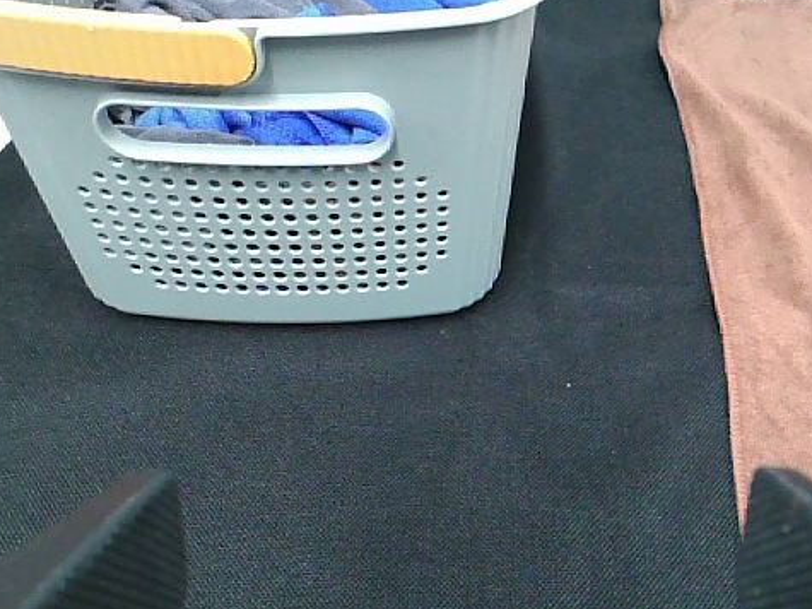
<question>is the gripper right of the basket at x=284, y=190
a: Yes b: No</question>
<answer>a</answer>
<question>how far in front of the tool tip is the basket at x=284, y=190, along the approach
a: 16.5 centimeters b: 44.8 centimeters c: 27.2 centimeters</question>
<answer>c</answer>
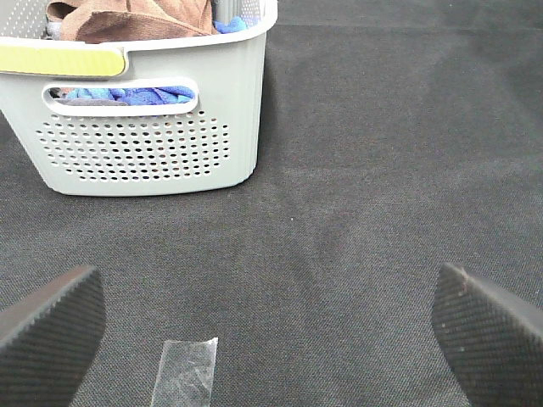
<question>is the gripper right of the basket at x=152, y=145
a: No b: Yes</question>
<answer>b</answer>
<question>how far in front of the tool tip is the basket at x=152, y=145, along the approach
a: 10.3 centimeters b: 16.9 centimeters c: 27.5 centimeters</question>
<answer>c</answer>
